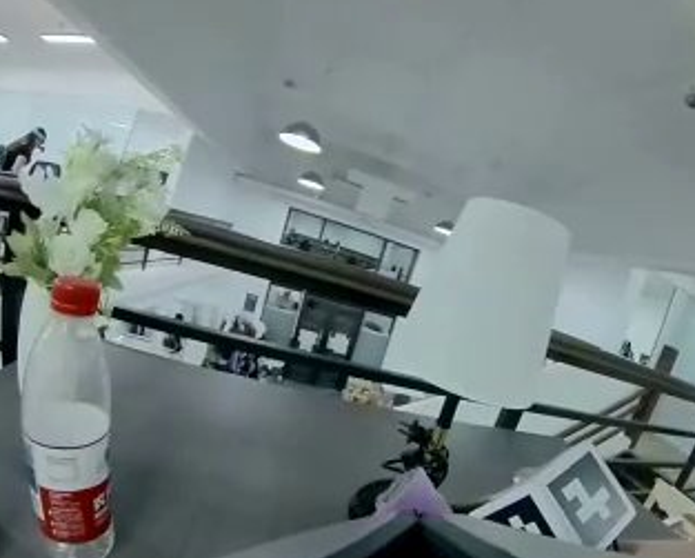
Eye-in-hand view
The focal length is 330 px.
How far would I have to move to get from point (422, 218) to point (409, 234) in a straight line? Answer in a sentence. Answer: A string stretched from point (422, 218) to point (409, 234) would measure 0.57 m.
From this vantage point, how far off is point (538, 45)? Answer in a sentence. Answer: As far as I can tell, point (538, 45) is 2.54 m from the camera.
which is deeper point (491, 176) or point (422, 218)
Answer in a sentence. Answer: Depth comparison of point (491, 176) and point (422, 218): the farther is point (422, 218).
